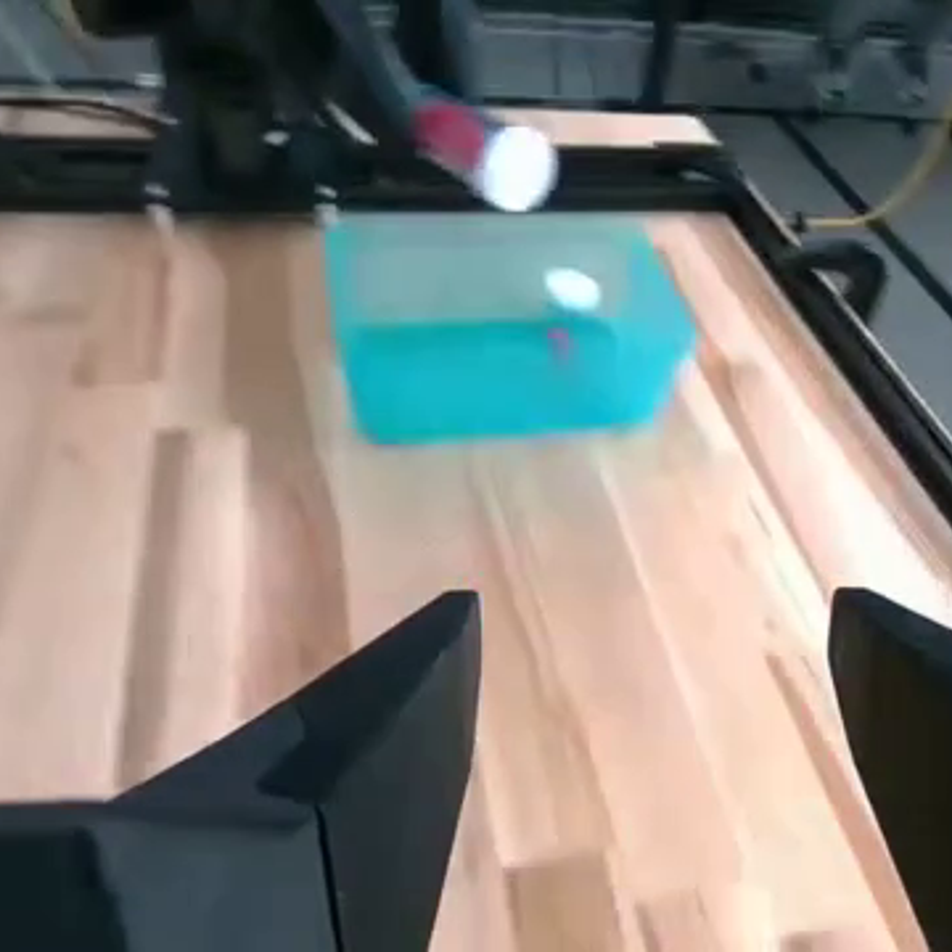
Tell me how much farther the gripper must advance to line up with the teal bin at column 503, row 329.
About 32.4 centimetres
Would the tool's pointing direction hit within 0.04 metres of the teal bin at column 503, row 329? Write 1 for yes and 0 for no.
0
